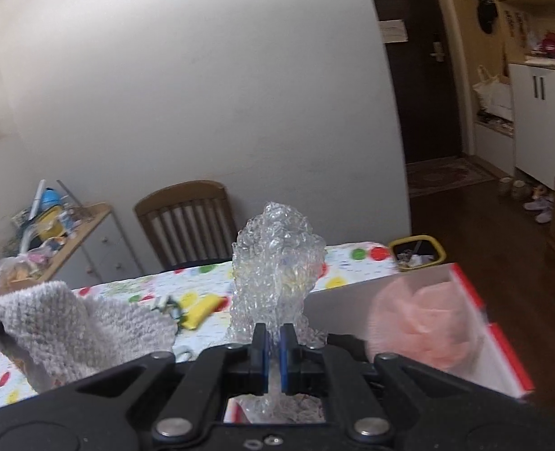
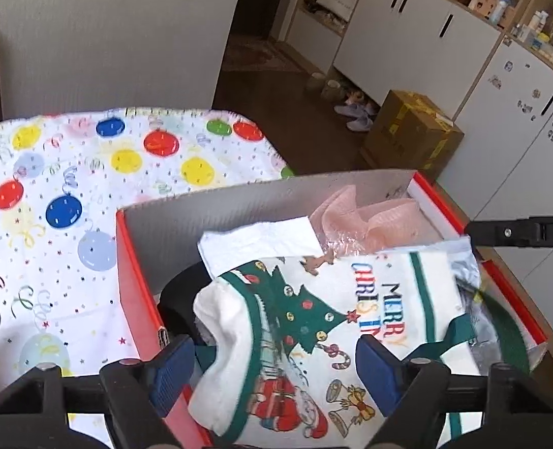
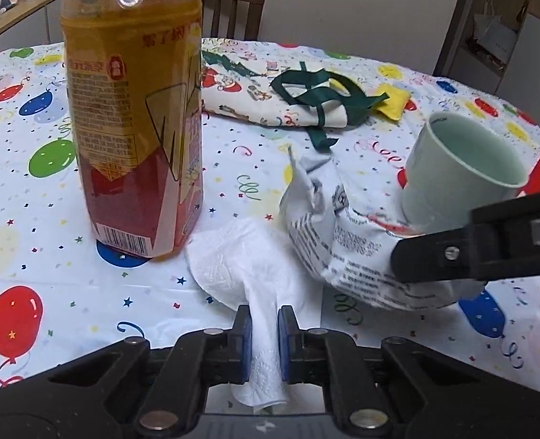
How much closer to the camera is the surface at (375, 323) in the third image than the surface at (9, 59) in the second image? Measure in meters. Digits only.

0.63

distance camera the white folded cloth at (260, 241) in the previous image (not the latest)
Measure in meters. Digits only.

0.27

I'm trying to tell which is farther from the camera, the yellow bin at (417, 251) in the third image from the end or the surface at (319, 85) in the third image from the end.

yellow bin at (417, 251) in the third image from the end

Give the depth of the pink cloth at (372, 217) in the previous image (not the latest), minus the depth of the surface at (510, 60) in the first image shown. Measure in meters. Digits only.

-1.41

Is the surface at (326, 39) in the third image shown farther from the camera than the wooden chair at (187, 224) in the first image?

nope

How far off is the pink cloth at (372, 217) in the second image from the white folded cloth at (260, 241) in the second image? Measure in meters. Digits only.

0.10

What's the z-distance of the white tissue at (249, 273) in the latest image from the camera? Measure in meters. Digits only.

0.17

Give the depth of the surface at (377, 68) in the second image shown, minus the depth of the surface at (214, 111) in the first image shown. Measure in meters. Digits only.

0.88

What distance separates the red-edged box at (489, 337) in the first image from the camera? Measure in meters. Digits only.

0.29

